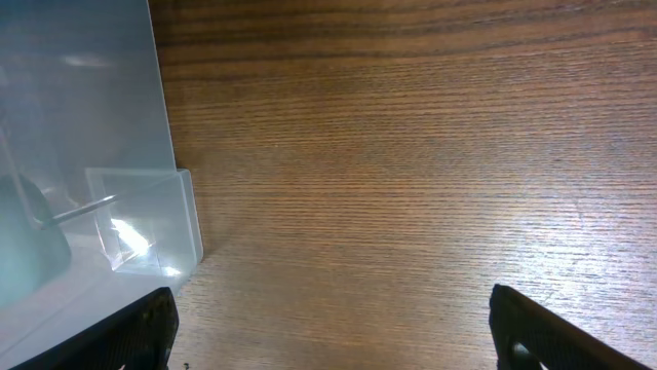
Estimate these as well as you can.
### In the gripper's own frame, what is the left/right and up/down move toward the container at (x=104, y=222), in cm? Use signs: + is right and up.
-15.6, -5.0

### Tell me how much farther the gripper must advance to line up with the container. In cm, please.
12.7

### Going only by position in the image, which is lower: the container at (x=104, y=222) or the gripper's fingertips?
the gripper's fingertips

